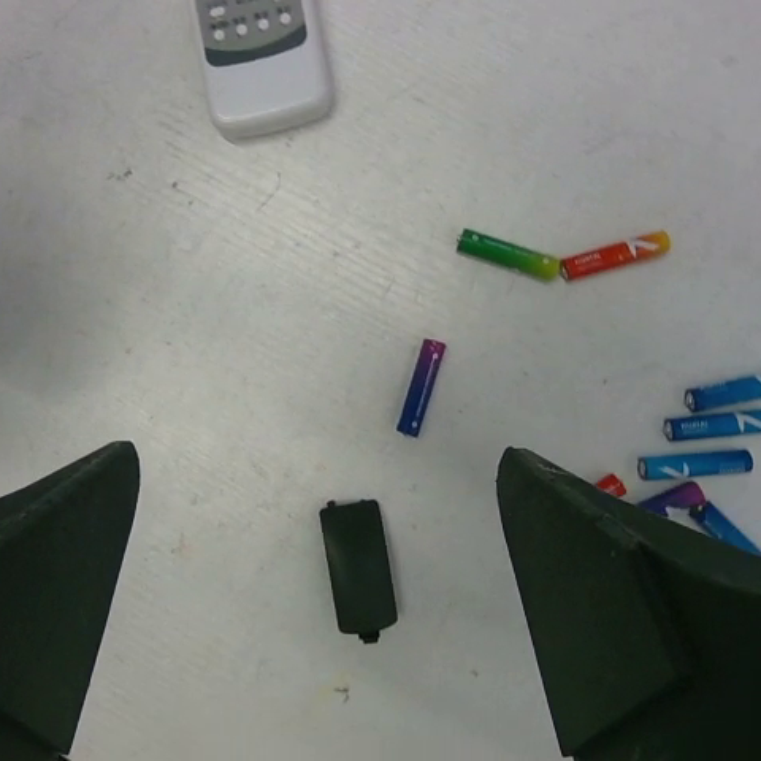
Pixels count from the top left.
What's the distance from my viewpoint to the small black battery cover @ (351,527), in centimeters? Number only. 27.7
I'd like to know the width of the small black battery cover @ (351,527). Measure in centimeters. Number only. 2.6
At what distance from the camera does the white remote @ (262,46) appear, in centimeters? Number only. 26.2
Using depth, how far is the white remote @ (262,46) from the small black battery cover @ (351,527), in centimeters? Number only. 21.0
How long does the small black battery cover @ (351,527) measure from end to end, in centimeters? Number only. 6.1
